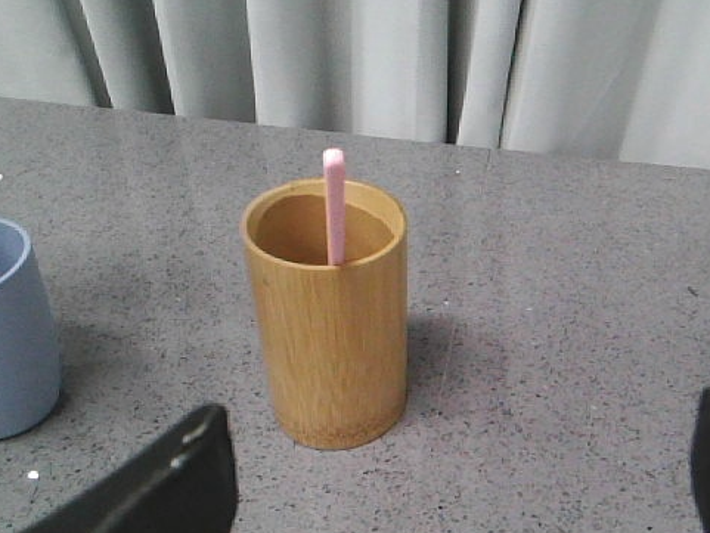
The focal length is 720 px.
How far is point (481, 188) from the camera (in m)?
0.639
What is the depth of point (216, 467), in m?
0.102
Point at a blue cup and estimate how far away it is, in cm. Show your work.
Position in the image: (25, 353)
Edge pixels: (25, 232), (25, 430)
Apparent span = 430 − 232 = 198 px
True span ≈ 11.1 cm
Distance from the camera = focal length × true span / apparent span = 720 × 11.1 / 198 = 40.4 cm
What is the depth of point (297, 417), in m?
0.393
